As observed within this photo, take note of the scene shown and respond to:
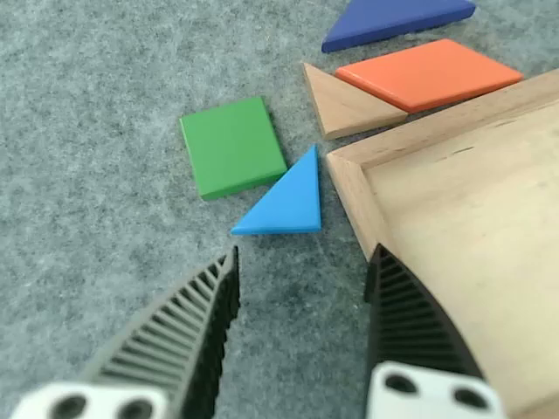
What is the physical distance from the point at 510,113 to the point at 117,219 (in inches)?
6.00

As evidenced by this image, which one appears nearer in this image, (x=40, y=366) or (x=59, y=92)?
(x=40, y=366)

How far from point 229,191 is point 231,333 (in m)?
0.048

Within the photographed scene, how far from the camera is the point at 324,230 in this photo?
0.142 m

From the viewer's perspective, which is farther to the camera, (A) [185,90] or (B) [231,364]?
(A) [185,90]

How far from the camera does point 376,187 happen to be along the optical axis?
0.148 m

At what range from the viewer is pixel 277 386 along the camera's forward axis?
5.15 inches

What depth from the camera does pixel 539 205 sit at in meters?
0.150

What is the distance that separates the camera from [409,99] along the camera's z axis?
150 mm

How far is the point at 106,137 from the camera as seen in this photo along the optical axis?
0.147 meters

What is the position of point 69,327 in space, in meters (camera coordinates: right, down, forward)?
(-0.066, 0.041, 0.132)

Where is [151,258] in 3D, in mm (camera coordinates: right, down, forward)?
(-41, 19, 137)

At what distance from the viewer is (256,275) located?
13.7 centimetres

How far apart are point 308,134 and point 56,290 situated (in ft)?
0.342

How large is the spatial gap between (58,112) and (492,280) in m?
0.171

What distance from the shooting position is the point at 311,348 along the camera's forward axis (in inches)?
5.26

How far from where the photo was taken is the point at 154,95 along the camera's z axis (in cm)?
15.2

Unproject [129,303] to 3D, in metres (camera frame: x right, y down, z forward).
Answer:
(-0.047, 0.033, 0.134)

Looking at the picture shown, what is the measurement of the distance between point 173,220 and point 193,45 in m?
0.071

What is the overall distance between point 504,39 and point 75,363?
0.206 m
